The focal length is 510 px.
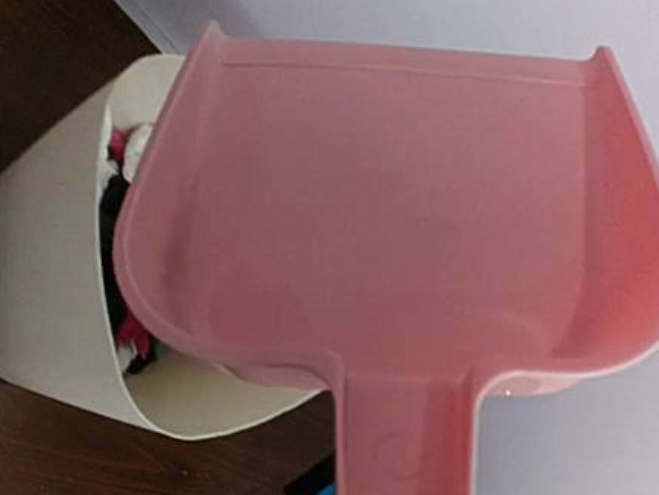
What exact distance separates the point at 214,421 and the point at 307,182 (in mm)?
196

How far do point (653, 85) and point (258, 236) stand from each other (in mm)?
548

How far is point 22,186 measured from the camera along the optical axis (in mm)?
283

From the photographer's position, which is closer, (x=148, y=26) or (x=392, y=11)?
(x=392, y=11)

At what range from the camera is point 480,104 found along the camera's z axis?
0.522ft

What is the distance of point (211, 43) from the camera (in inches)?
6.57

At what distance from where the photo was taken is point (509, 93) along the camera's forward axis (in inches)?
6.29

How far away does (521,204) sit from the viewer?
0.474 ft

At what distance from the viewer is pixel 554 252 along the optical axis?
137 mm

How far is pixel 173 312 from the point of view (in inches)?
5.08

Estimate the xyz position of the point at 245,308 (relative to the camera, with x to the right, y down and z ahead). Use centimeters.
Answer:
(-2.3, 1.6, 13.8)

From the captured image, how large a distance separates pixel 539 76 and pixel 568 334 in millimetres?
91

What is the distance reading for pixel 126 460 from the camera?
479 mm

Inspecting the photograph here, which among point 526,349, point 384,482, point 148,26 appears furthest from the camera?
point 148,26

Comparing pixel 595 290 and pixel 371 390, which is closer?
pixel 371 390

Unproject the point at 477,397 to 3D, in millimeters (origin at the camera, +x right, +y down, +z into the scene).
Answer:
(26, 27, 86)

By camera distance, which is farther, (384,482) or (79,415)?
(79,415)

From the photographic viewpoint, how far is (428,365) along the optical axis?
0.13 metres

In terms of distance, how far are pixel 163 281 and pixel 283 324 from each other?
0.112 feet

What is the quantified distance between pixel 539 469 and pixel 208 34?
2.872 ft

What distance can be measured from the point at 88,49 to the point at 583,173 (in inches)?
20.72

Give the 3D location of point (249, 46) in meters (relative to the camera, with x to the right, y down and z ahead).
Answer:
(-0.030, -0.072, 0.174)

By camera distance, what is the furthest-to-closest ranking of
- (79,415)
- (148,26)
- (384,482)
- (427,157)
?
(148,26)
(79,415)
(427,157)
(384,482)
